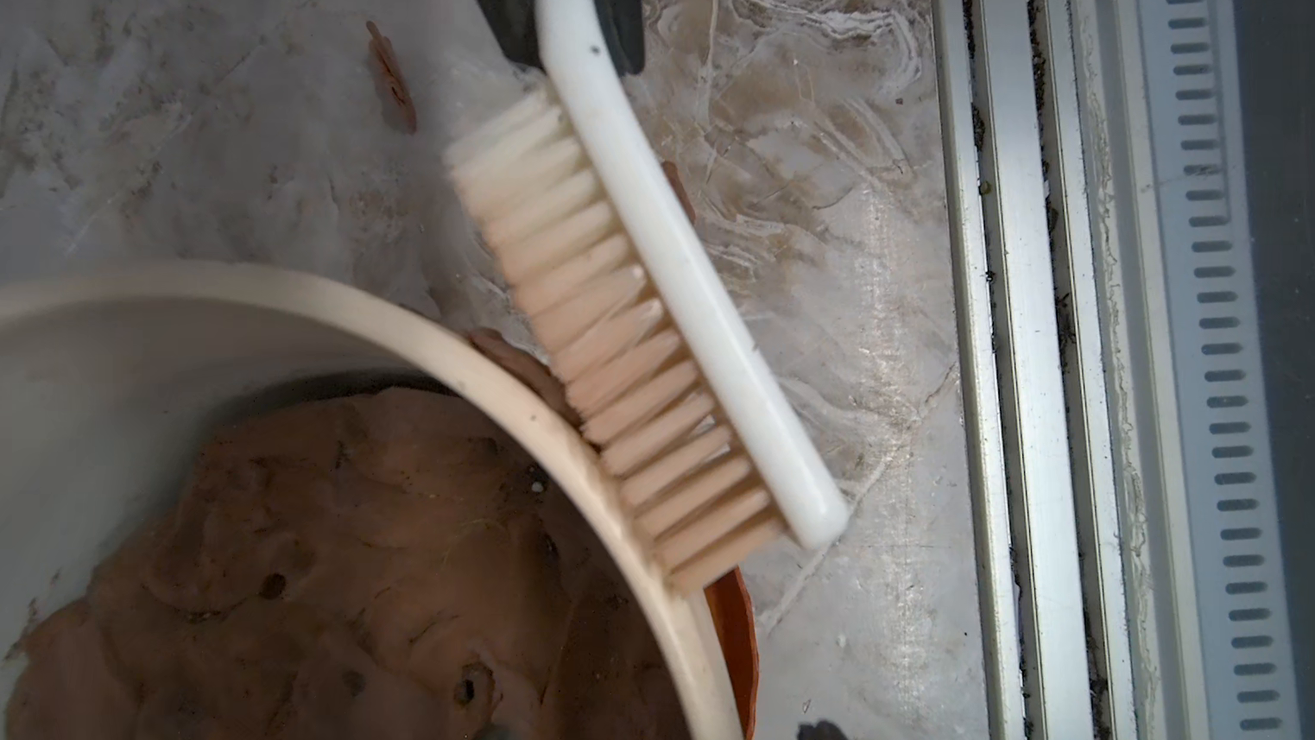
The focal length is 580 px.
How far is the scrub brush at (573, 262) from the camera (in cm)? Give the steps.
Physical span ≈ 3.0 cm
Edge pixels: (512, 290), (684, 213)
Span in pixels = √((684 - 512)² + (290 - 213)²) = 188 px
Depth = focal length · physical span / span in pixels = 580 · 3.0 / 188 = 9.3 cm
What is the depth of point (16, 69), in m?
0.288
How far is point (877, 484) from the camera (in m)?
0.263
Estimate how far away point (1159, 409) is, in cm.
26.1
